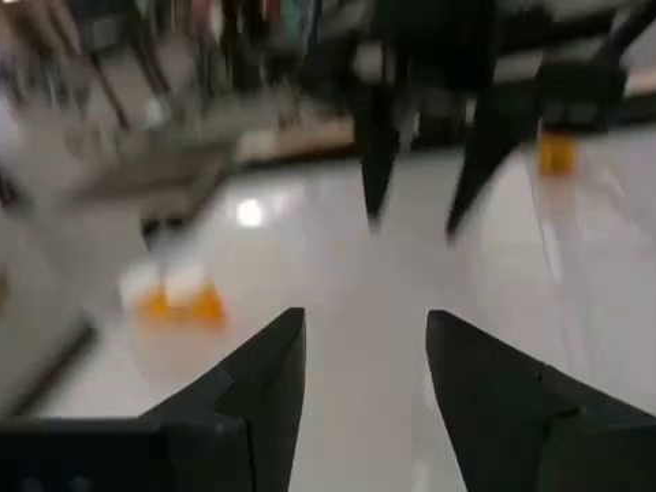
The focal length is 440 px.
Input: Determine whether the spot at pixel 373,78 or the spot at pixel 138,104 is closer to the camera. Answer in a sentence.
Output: Between the spot at pixel 138,104 and the spot at pixel 373,78, the nearer to the camera turns out to be the spot at pixel 373,78.
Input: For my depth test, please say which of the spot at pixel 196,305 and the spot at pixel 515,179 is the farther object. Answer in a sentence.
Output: From the camera's viewpoint, the farther of the spot at pixel 196,305 and the spot at pixel 515,179 is the spot at pixel 515,179.
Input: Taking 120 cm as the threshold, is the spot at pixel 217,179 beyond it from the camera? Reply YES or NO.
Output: NO
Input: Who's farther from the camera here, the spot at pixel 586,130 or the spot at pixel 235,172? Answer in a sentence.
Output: Depth comparison of the spot at pixel 586,130 and the spot at pixel 235,172: the farther is the spot at pixel 235,172.
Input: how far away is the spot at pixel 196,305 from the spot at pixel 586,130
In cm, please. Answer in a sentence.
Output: In the real scene, the spot at pixel 586,130 and the spot at pixel 196,305 are separated by 35.7 cm, point to point.
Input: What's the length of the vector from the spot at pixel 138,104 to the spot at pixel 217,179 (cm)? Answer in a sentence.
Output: The estimated distance from the spot at pixel 217,179 to the spot at pixel 138,104 is 407.7 cm.
